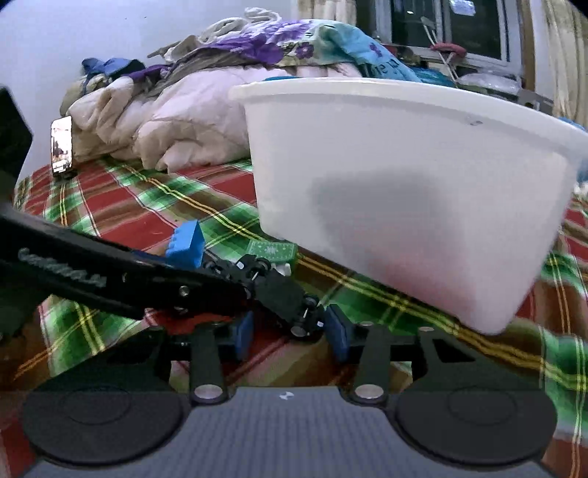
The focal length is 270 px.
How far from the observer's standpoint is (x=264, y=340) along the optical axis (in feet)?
0.47

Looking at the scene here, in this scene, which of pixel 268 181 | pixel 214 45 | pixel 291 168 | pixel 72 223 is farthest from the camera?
pixel 214 45

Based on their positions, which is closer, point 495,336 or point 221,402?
point 221,402

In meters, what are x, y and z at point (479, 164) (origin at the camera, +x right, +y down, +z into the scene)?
(0.095, -0.041, 0.109)

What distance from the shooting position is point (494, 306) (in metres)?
0.13

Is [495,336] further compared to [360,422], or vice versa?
[495,336]

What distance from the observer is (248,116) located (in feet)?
0.68

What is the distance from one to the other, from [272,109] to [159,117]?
0.35 metres

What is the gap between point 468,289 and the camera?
0.472 ft

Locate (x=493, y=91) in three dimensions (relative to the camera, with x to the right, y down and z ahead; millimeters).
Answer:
(1462, -1115, 1316)

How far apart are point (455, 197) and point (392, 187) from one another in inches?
1.51

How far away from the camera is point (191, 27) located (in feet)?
4.45

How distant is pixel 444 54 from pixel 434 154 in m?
2.50

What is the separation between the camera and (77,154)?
63.5 cm

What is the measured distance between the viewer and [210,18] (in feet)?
4.62

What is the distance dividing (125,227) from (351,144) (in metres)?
0.26

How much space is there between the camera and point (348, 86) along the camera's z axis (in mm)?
134

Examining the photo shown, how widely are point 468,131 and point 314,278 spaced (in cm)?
14.3

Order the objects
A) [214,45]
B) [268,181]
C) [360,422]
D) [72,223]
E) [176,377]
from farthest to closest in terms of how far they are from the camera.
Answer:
[214,45] → [72,223] → [268,181] → [176,377] → [360,422]

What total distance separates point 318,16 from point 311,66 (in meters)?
1.93

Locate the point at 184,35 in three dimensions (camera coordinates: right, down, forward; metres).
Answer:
(-0.714, -1.433, 1.355)

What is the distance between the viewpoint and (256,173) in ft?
0.77

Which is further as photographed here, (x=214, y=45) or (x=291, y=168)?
(x=214, y=45)
